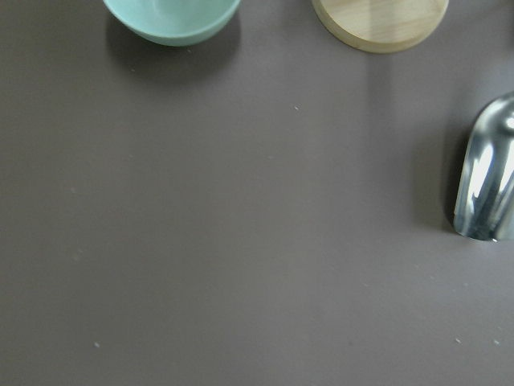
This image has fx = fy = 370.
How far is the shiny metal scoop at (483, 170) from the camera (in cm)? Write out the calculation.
Real size: about 12.7 cm
Edge pixels: (483, 110), (483, 240)
Size in pixels = 240 - 110 = 130 px
Depth = focal length * real size / size in pixels = 370 * 12.7 / 130 = 36.1 cm
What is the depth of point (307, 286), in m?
0.362
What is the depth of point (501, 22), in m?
0.401
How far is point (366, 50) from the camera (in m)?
0.388
